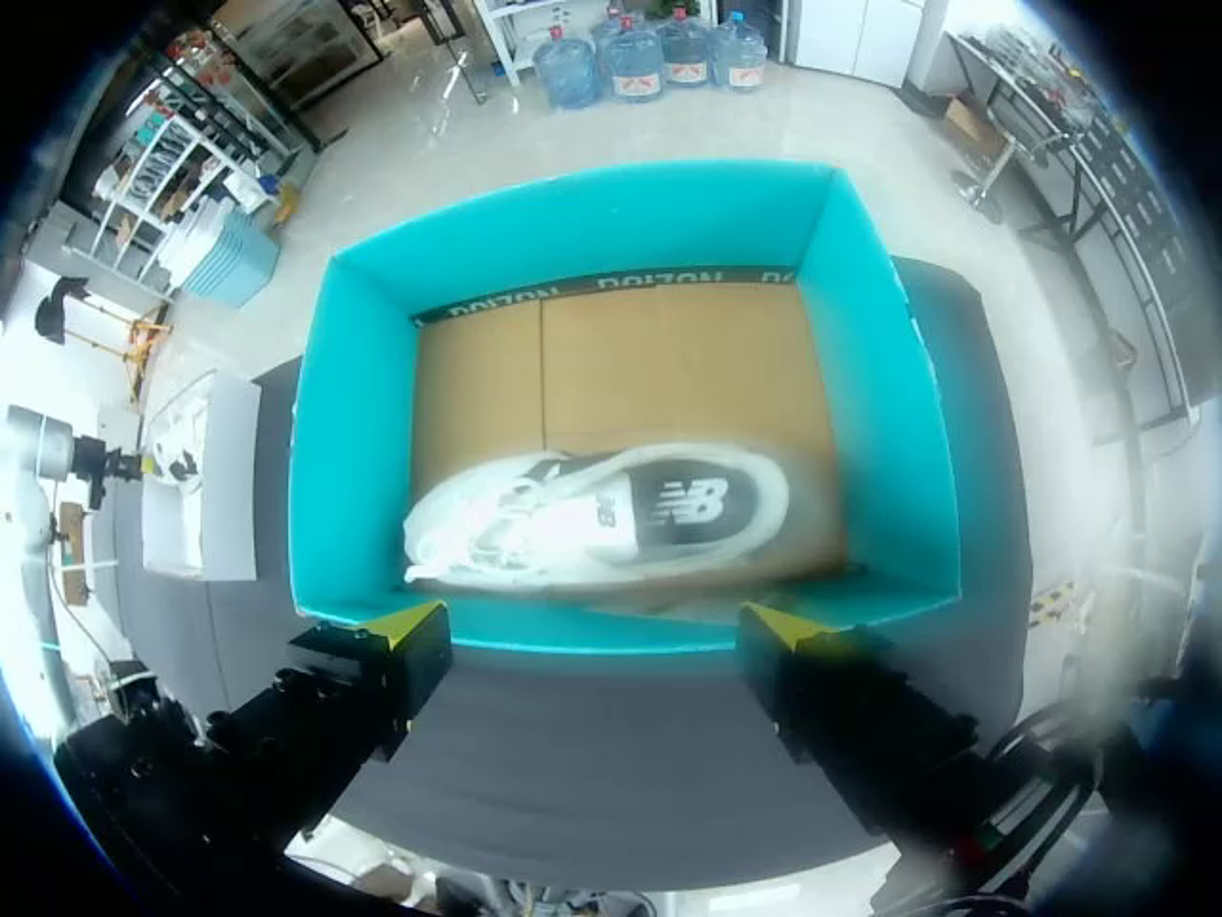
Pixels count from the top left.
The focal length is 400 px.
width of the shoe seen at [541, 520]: 7.7 centimeters
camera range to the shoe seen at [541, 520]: 24.4 centimeters
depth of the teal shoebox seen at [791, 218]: 24.7 centimeters
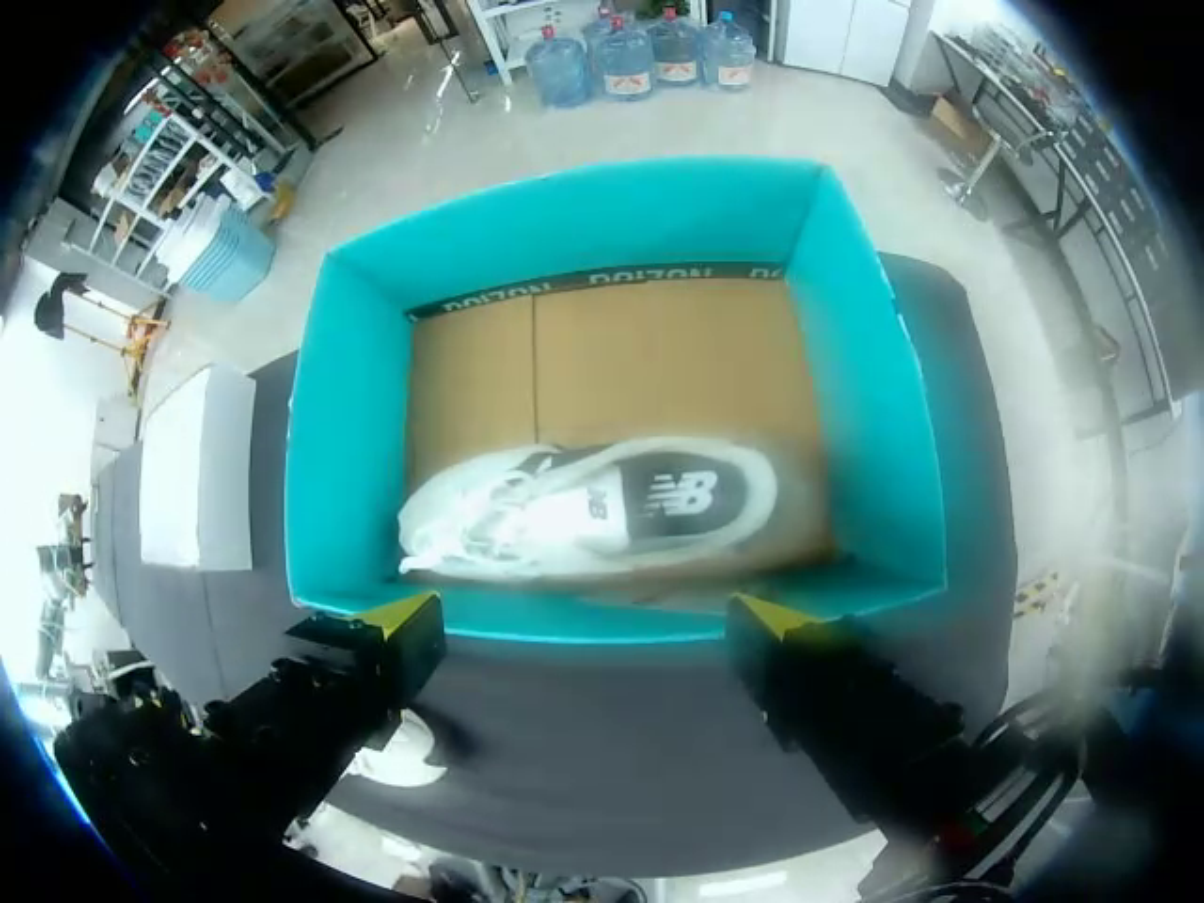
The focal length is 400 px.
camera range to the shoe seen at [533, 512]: 24.4 centimeters
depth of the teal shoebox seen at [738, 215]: 25.4 centimeters
